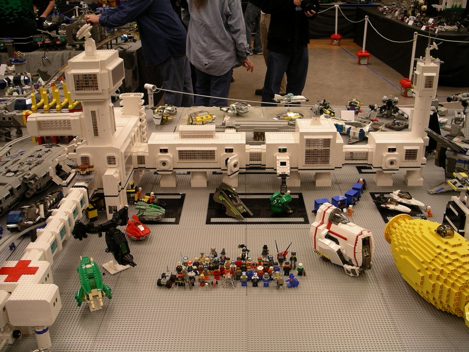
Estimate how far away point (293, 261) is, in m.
1.503
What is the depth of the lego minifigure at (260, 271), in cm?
147.7
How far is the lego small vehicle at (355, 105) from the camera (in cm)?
310.6
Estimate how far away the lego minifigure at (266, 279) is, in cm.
145.6
